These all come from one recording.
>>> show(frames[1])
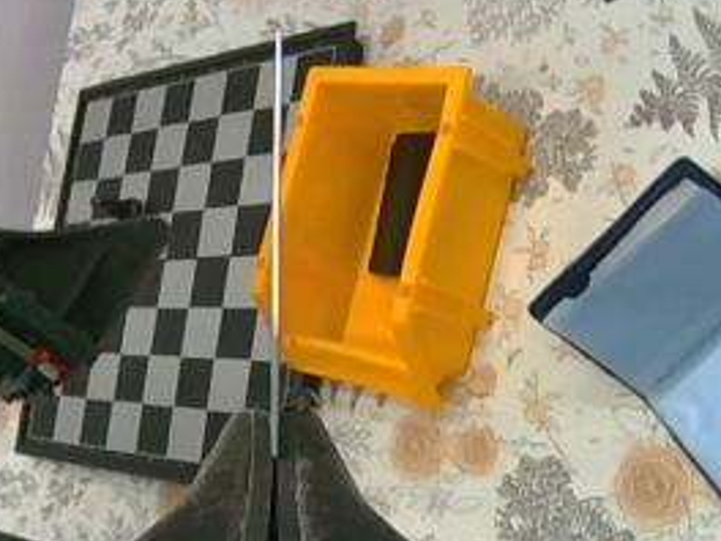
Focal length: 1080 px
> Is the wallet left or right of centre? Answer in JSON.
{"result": "right"}
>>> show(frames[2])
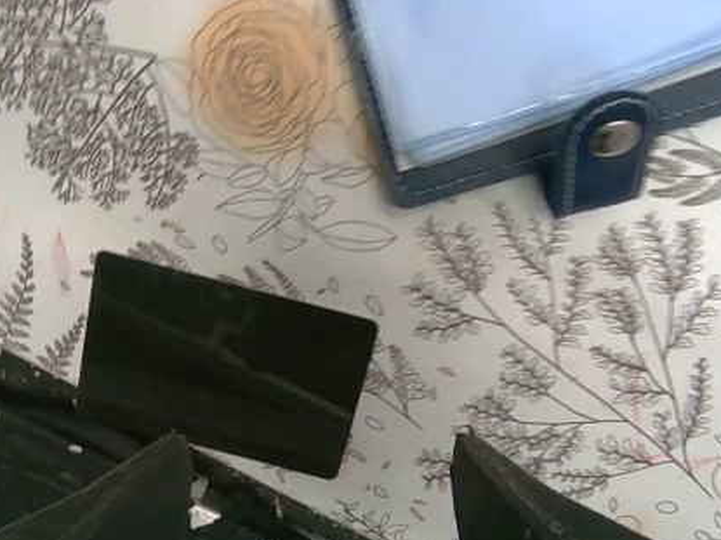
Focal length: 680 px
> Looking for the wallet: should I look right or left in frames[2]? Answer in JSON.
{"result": "right"}
